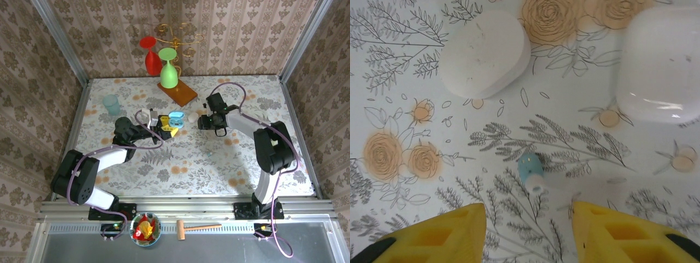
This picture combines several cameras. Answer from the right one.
Could you estimate how far the glossy white case at (659, 63) is from the camera?
10.6 centimeters
I'm curious how wide the matte oval white case at (484, 52) is.
5.8 centimeters
What distance is there between the matte oval white case at (484, 52) and the glossy white case at (659, 63)?
9.3 centimeters
closer one? the matte oval white case at (484, 52) / the flower-printed tablecloth at (405, 110)
the matte oval white case
